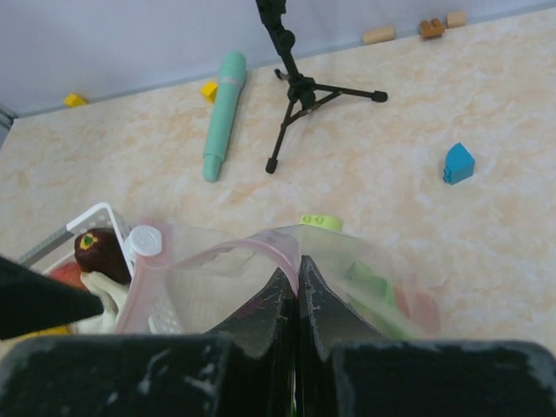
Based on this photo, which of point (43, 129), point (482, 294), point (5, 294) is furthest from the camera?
point (43, 129)

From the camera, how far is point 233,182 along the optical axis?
0.556m

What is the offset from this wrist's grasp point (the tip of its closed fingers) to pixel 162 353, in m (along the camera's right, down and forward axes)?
(-0.018, -0.009, -0.115)

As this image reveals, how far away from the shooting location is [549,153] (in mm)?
413

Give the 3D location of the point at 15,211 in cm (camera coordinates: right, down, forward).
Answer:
(-46.2, 0.6, 69.7)

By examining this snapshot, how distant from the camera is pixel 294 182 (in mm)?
520

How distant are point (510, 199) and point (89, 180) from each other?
2.114 feet

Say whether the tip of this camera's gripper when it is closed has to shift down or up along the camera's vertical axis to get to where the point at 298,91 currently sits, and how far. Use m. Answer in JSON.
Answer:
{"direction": "up", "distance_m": 0.180}

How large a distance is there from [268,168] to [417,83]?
0.811 feet

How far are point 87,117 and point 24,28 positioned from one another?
168mm

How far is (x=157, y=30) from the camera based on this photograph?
0.650m

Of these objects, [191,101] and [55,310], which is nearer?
[55,310]

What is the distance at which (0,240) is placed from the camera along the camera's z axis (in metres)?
0.673

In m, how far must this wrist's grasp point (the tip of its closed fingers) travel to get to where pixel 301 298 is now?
0.047

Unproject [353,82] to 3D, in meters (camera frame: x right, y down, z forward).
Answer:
(0.116, -0.194, 0.569)

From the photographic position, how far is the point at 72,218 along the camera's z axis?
0.638 meters

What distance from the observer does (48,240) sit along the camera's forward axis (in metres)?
0.504

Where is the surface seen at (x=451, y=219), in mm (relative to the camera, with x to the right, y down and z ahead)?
(201, 13, 419)

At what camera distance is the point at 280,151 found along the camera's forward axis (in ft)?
1.815

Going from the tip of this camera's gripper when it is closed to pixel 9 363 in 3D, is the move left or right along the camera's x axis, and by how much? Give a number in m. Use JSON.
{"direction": "left", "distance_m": 0.031}

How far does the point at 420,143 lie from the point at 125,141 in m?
0.499

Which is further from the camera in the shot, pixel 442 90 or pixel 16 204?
pixel 16 204

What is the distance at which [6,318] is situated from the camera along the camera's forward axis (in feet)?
0.729

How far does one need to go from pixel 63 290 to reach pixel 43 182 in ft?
1.886

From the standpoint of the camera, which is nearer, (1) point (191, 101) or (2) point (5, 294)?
(2) point (5, 294)

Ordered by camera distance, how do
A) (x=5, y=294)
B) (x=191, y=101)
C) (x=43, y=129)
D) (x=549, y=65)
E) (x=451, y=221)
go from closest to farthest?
(x=5, y=294), (x=451, y=221), (x=549, y=65), (x=191, y=101), (x=43, y=129)

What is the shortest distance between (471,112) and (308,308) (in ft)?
1.575
